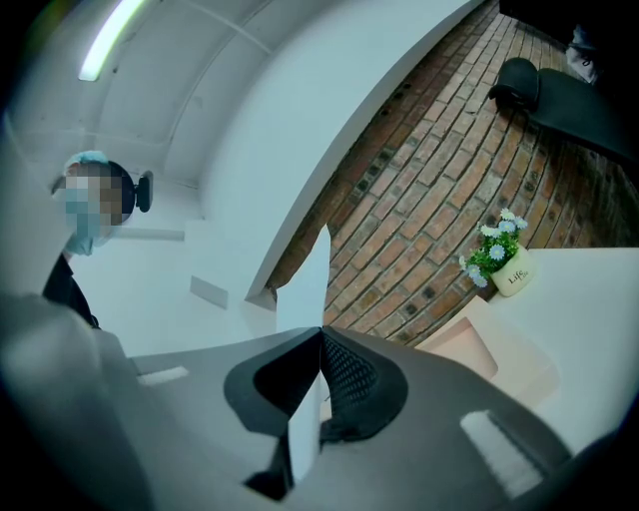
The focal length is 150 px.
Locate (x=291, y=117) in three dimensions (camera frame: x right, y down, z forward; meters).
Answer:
(-0.142, -0.616, 0.543)

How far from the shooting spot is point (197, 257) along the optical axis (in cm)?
74.1

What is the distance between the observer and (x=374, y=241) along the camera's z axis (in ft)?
1.660

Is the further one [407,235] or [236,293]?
[236,293]

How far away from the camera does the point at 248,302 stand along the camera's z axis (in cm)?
72.6

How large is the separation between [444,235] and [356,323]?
43.0cm

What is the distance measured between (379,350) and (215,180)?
1.494 meters

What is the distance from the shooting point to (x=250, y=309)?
2.311ft

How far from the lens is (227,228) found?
839 mm

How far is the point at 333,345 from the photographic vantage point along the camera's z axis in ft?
0.281

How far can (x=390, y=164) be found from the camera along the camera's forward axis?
1.526 feet

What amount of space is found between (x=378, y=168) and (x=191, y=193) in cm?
181.4

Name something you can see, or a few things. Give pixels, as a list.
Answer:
- paper (308, 289)

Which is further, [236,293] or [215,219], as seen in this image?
[215,219]

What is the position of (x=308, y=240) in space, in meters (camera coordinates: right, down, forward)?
(-0.064, -0.057, 0.672)

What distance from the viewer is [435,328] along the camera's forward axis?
0.381 m

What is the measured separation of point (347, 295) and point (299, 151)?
58.5 centimetres

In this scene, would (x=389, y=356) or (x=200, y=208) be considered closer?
(x=389, y=356)
